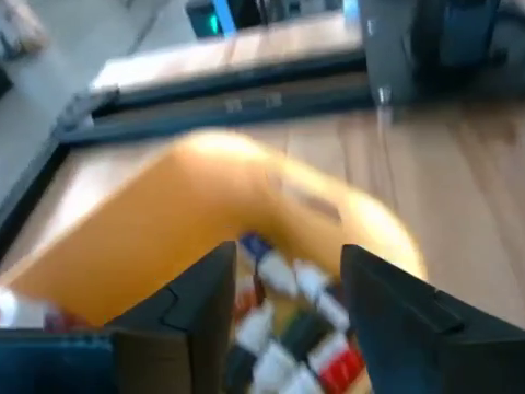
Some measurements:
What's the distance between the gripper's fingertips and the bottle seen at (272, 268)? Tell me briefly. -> 7.8 centimetres from the fingertips.
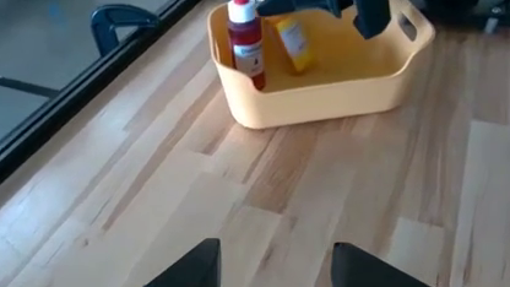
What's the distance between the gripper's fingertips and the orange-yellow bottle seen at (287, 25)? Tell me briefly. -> 38.2 centimetres from the fingertips.
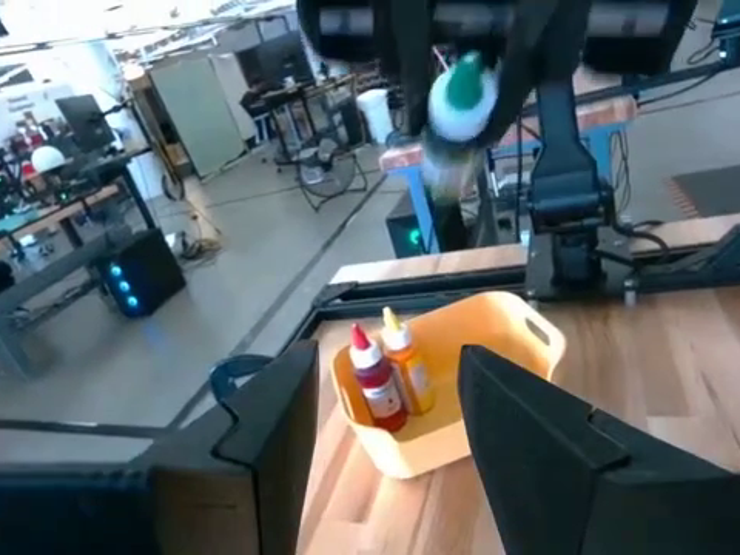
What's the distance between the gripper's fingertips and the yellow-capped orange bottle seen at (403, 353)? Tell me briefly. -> 38.3 centimetres from the fingertips.
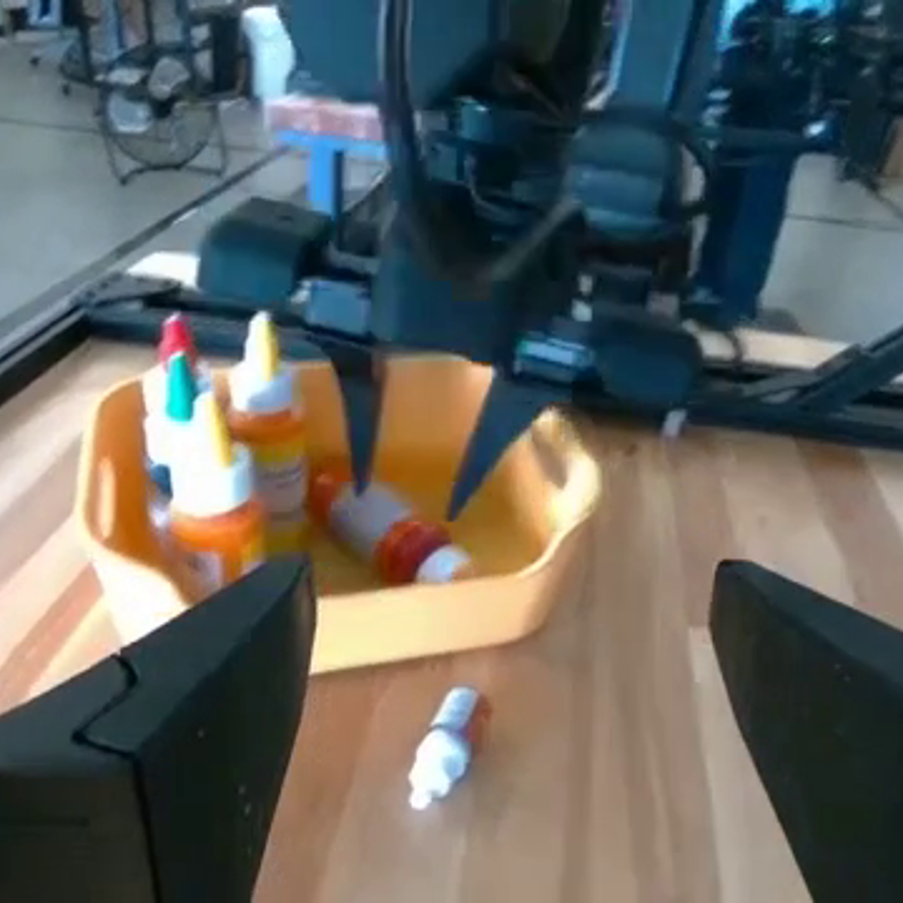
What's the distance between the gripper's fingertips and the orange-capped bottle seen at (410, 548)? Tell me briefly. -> 26.0 centimetres from the fingertips.
